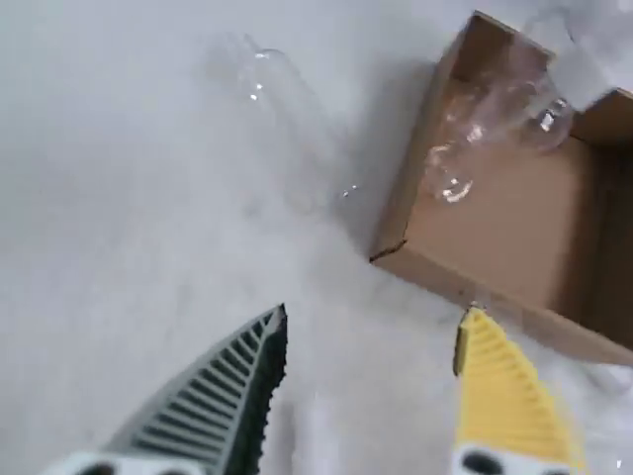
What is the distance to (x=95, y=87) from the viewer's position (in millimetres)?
266

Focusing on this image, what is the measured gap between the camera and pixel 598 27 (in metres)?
0.175

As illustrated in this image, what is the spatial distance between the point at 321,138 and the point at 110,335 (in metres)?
0.172

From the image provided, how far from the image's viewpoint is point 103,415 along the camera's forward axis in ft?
0.743

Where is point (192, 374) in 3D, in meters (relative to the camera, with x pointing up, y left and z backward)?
(-0.030, 0.027, -0.098)

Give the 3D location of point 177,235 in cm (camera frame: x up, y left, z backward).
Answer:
(0.2, 8.1, -25.6)

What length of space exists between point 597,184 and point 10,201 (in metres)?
0.384

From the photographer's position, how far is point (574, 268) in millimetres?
313

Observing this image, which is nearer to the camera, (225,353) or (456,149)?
(225,353)

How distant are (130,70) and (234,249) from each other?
0.127 meters

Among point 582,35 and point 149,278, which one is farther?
point 149,278

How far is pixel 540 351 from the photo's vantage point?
11.68 inches

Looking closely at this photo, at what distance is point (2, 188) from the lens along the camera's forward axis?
0.241 m

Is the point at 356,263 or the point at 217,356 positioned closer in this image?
the point at 217,356

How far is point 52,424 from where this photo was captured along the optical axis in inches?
8.66

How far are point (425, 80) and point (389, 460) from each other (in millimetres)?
252

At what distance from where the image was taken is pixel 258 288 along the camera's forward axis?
0.854 feet

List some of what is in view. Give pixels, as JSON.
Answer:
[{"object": "clear bottle", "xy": [288, 89]}]
